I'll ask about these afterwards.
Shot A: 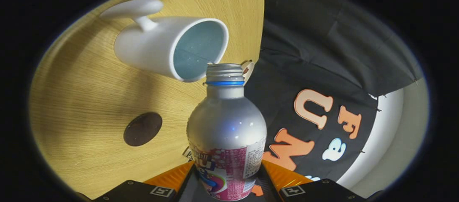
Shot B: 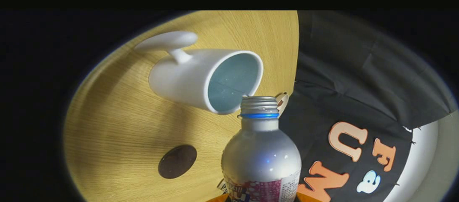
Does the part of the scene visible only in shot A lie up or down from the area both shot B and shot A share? down
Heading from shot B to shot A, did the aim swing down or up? down
